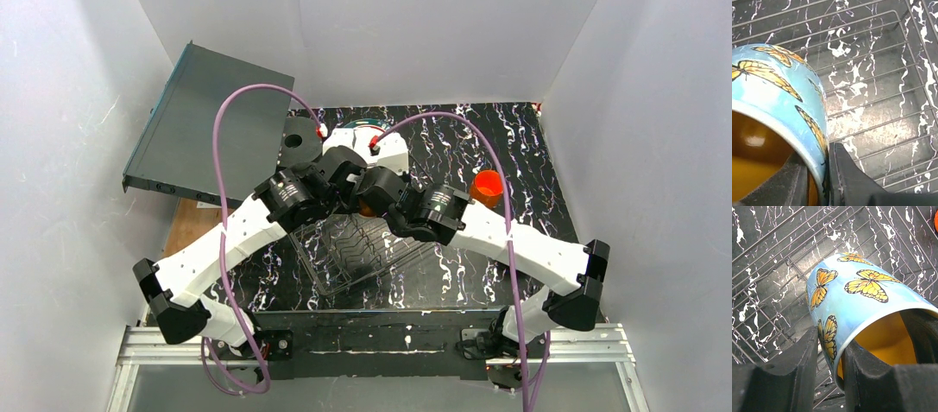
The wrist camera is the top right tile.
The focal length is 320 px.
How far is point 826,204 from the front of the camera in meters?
0.119

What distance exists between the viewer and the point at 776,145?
7.19 inches

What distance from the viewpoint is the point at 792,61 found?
177 millimetres

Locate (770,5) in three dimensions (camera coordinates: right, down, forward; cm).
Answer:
(-8.8, -13.2, 43.2)

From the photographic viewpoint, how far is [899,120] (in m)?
0.423

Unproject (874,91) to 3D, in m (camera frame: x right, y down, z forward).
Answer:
(0.051, -0.015, 0.426)

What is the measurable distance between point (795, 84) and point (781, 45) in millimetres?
288

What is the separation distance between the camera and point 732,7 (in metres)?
0.426

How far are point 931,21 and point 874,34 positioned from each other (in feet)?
0.267

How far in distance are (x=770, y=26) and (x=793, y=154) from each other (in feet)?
1.100

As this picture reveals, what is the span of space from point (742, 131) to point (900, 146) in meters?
0.274

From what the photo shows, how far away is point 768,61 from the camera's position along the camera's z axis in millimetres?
153

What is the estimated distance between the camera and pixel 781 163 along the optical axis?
0.178 m

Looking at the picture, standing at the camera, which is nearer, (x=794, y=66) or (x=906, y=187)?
(x=794, y=66)

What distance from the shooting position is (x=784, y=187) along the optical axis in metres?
0.090

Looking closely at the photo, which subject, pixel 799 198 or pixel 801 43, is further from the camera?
pixel 801 43

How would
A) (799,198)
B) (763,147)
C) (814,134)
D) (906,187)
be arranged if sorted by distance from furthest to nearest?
(906,187) > (763,147) > (814,134) > (799,198)

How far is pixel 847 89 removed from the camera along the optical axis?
1.386ft

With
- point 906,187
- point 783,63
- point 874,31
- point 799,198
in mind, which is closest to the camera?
point 799,198

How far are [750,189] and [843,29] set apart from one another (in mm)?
308

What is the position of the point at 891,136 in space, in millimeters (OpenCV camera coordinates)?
(72, 43, 418)

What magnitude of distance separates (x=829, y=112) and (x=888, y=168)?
105 millimetres

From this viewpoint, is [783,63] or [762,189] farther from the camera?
[783,63]
